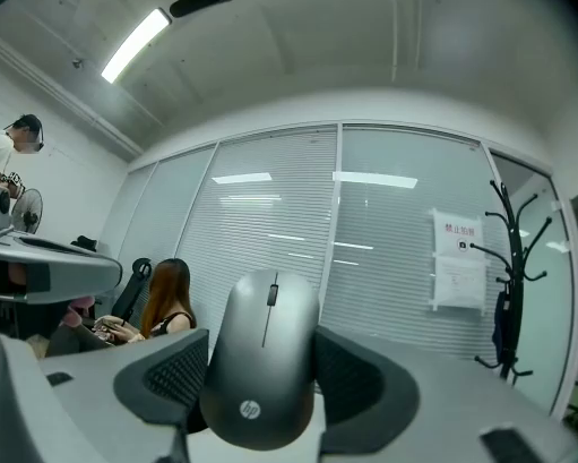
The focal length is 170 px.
Query: Which one is deeper in the image, the mouse at <265, 361> or the spot at <279, 190>?
Result: My answer is the spot at <279, 190>.
Query: Which one is deeper in the image, the spot at <239, 182> or the spot at <129, 119>?
Result: My answer is the spot at <129, 119>.
Query: Which one is deeper in the image, the spot at <246, 219> or the spot at <232, 314>?
Result: My answer is the spot at <246, 219>.
Query: In this image, is the spot at <128, 303> over 10 inches away from the camera?
Result: yes
Query: Estimate depth: the spot at <179, 277>.
Result: Estimated at 28.6 inches.
